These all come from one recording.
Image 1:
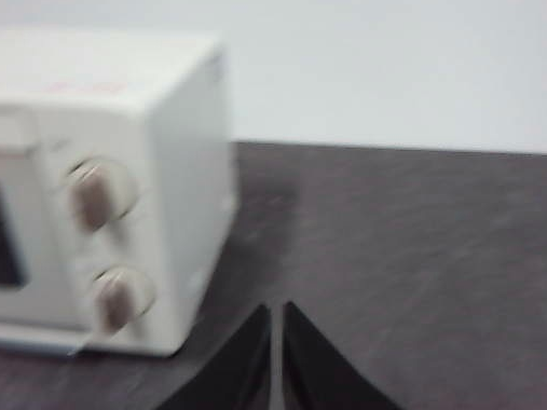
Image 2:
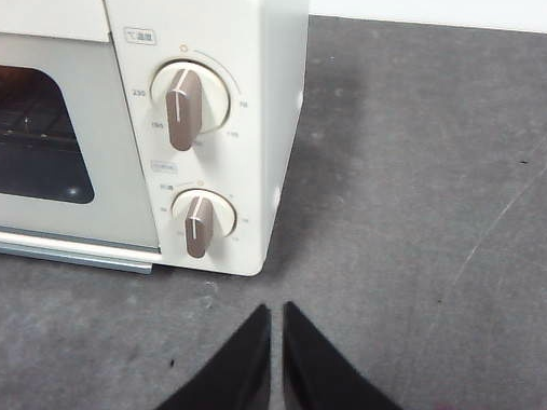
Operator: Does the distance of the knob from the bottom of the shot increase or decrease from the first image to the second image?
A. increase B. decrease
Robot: A.
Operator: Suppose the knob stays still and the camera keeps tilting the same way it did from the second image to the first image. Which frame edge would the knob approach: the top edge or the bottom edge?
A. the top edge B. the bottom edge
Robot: B.
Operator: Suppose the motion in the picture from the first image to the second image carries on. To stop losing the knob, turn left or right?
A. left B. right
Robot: B.
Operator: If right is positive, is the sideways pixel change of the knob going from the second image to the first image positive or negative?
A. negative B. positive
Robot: A.
